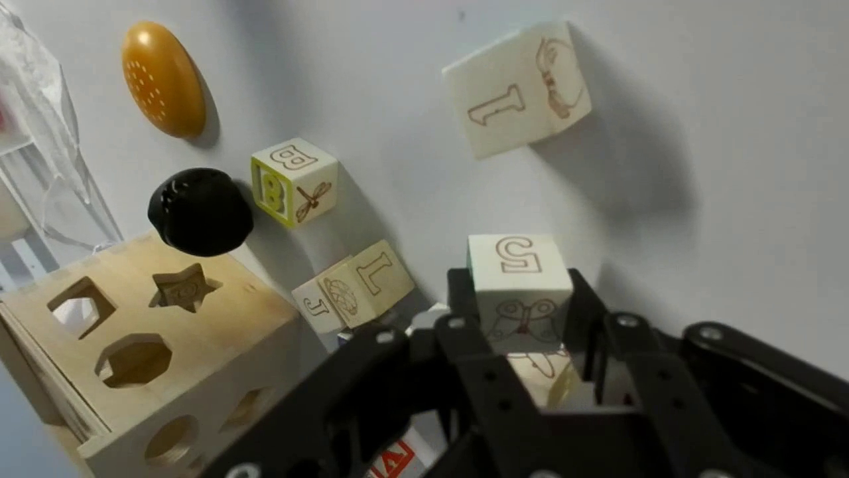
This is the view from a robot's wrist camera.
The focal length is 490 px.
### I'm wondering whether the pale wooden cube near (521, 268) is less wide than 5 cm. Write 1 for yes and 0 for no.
1

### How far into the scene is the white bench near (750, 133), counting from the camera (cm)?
Depth: 13.5 cm.

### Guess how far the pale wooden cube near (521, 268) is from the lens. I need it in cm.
15.8 cm from the camera.

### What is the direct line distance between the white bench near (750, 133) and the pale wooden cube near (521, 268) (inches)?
Looks like 2.9 in.

